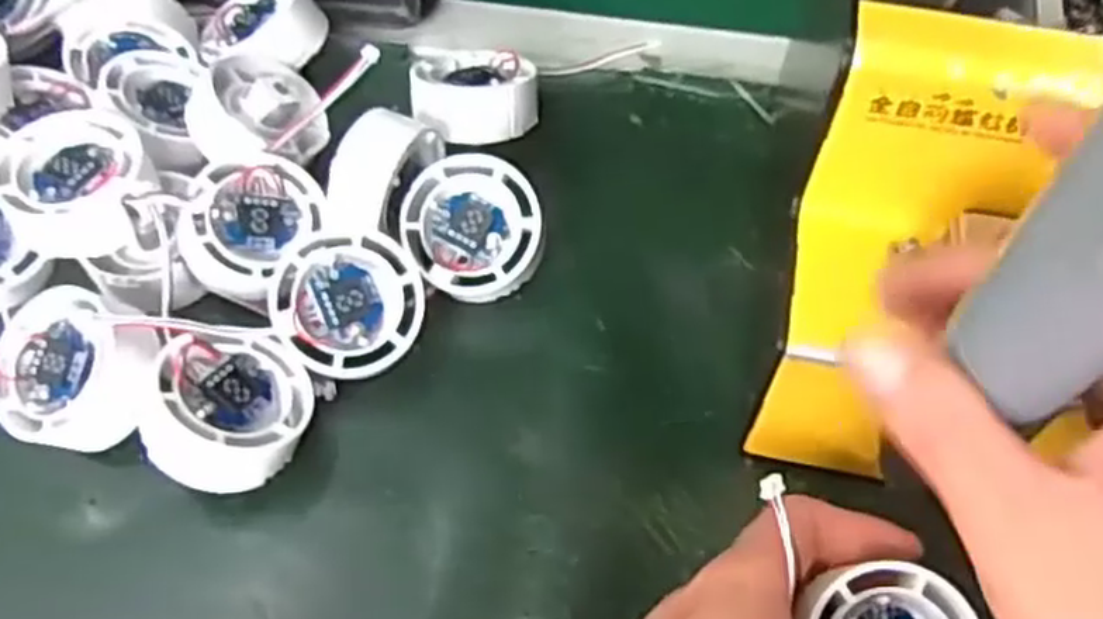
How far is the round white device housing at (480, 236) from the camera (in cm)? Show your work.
Edge pixels: (471, 153), (471, 303)
Physical size ~ 5.9 cm
Size in pixels = 303 - 153 = 150 px
Focal length ~ 990 px
Distance = focal length * physical size / size in pixels = 990 * 5.9 / 150 = 38.9 cm
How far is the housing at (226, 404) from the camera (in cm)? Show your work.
Edge pixels: (139, 413), (314, 413)
Physical size ~ 6.1 cm
Size in pixels = 314 - 139 = 175 px
Distance = focal length * physical size / size in pixels = 990 * 6.1 / 175 = 34.5 cm
